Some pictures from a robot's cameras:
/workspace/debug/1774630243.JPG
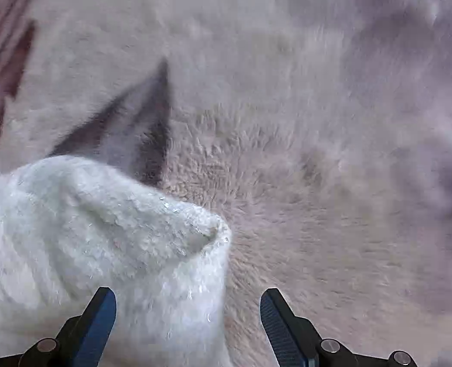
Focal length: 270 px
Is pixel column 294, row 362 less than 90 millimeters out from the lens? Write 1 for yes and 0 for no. 1
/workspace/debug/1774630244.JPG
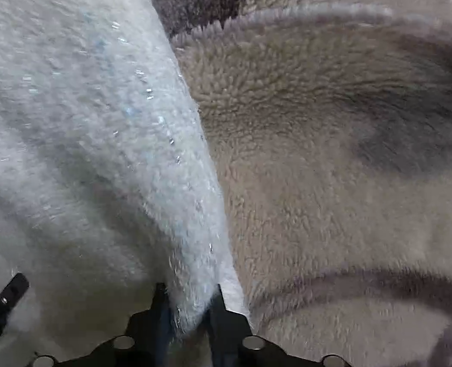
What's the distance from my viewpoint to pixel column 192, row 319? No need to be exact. Its depth is about 88 millimeters.
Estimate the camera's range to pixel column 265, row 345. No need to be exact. Estimated at 65 millimeters.
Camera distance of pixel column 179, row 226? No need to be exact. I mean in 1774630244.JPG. It's 84 millimeters away.
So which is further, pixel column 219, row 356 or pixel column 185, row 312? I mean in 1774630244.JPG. Pixel column 185, row 312 sits farther back.
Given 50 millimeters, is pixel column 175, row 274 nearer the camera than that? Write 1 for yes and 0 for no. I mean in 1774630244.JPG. 0
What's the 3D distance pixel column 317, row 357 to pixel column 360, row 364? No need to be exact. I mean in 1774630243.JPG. It comes to 16 millimeters.
